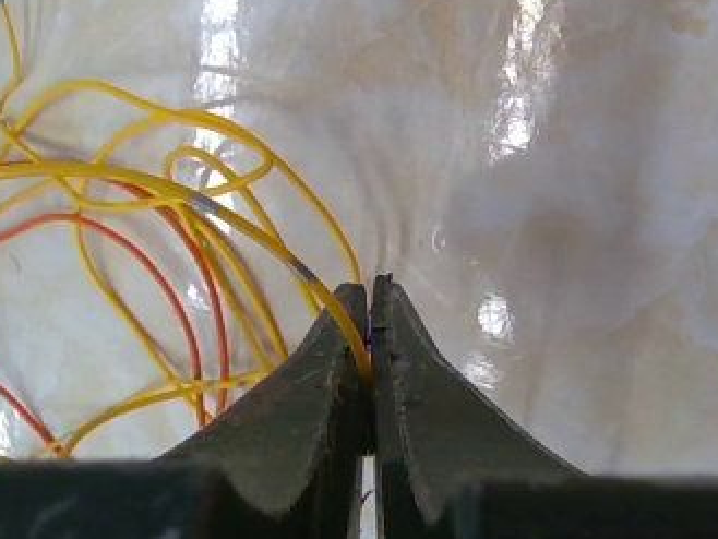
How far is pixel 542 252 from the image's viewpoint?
0.174 meters

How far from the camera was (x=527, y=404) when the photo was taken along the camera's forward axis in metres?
0.186

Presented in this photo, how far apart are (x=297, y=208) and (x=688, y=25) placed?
9.0 cm

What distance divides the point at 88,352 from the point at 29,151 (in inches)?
2.13

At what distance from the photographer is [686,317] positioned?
0.549 feet

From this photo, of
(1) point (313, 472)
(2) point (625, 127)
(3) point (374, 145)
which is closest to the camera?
(1) point (313, 472)

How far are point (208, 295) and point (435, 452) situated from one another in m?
0.136

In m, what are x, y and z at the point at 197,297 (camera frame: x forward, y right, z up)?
(0.210, -0.039, -0.006)

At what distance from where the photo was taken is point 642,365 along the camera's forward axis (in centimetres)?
17.4

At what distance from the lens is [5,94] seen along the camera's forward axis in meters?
0.214

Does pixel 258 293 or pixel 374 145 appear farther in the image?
pixel 258 293

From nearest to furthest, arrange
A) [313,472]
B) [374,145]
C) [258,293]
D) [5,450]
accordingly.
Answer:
[313,472]
[374,145]
[258,293]
[5,450]

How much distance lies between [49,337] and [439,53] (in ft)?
0.433

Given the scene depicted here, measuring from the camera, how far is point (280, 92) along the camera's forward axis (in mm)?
185

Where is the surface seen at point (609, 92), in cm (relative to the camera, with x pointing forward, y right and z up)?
(15.9, 4.8, 3.4)

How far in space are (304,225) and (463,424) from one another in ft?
0.362

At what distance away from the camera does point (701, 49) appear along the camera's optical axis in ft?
0.494

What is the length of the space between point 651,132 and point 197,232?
0.105 metres

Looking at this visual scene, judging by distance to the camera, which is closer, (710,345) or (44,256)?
(710,345)

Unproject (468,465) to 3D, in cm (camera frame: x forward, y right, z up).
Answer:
(7.6, 1.0, -1.7)

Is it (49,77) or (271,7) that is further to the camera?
(49,77)

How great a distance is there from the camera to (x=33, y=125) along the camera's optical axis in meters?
0.213

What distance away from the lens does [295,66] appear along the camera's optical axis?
182 millimetres
